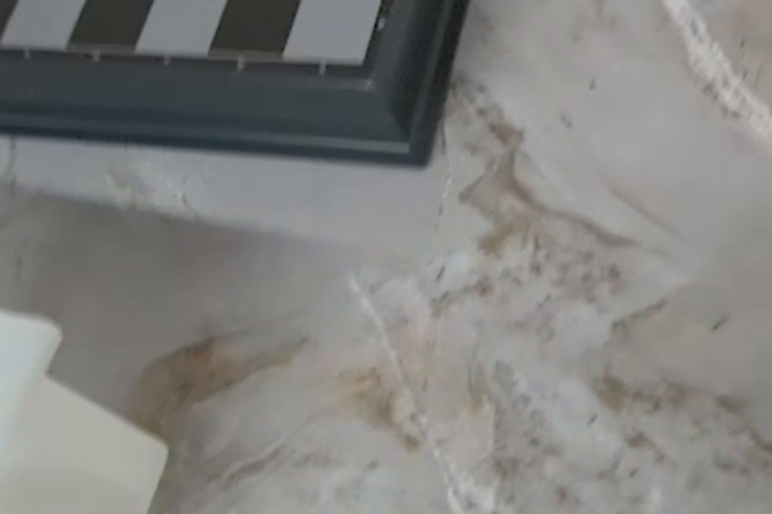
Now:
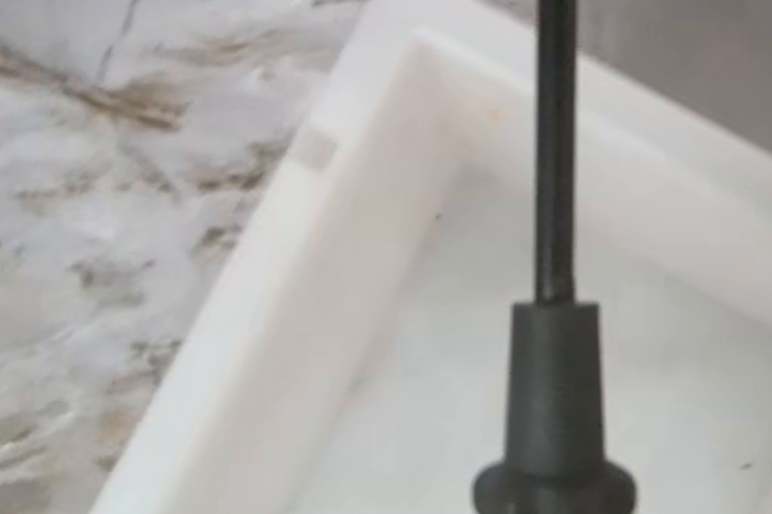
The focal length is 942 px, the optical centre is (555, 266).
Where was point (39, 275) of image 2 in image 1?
out of view
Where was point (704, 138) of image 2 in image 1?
out of view
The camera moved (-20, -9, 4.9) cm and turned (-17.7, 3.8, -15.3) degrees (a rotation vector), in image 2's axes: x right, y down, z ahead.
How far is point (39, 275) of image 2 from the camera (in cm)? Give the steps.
Match in image 1: out of view, so can't triangulate
Estimated depth ~ 23.8 cm
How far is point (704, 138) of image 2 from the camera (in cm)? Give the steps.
Match in image 1: out of view, so can't triangulate
Estimated depth ~ 16.0 cm
